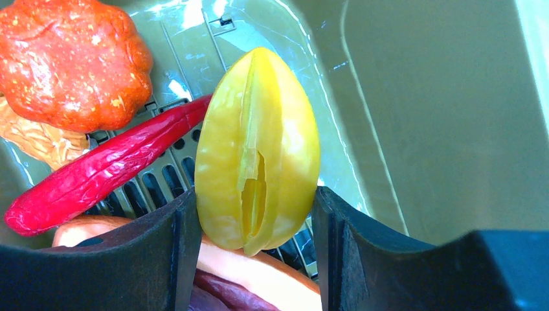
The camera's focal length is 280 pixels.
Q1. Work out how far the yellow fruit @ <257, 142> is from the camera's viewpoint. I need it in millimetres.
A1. Estimated at 114 mm.

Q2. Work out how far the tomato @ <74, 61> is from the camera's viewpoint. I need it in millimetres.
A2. Estimated at 147 mm.

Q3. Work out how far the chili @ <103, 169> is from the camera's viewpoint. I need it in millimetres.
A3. Estimated at 167 mm.

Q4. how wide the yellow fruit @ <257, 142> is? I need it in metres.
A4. My estimate is 0.054 m.

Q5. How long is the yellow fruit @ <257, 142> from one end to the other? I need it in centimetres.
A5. Around 8.9 cm long.

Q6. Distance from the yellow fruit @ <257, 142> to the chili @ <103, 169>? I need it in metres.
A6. It's about 0.110 m.

